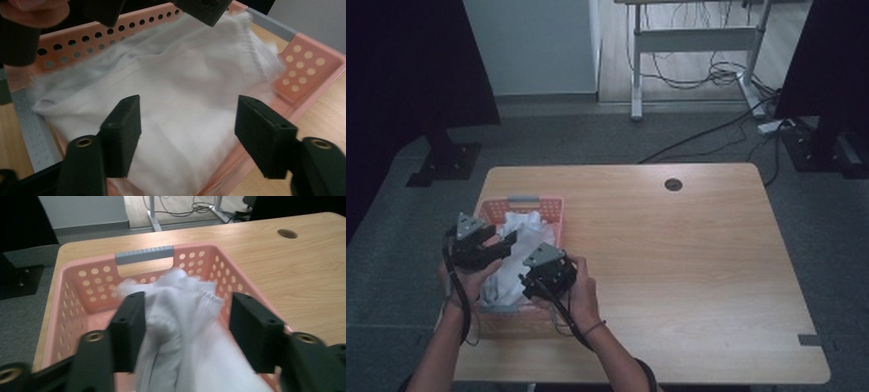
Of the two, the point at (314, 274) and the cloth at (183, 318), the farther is the point at (314, 274).
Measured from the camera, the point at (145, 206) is 205 centimetres away.
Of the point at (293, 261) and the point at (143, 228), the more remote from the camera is the point at (143, 228).
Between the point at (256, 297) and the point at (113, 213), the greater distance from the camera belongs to the point at (113, 213).
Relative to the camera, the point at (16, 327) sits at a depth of 96 centimetres.
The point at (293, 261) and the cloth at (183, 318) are 36 centimetres apart.
